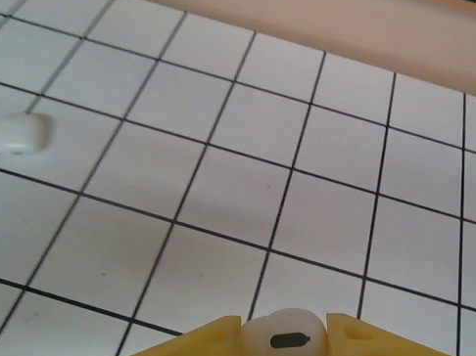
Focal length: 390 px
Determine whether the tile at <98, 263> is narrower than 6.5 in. Yep.
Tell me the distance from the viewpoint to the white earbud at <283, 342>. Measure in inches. 3.3
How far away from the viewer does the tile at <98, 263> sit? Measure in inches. 14.2
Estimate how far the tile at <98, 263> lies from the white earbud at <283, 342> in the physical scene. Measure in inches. 12.8
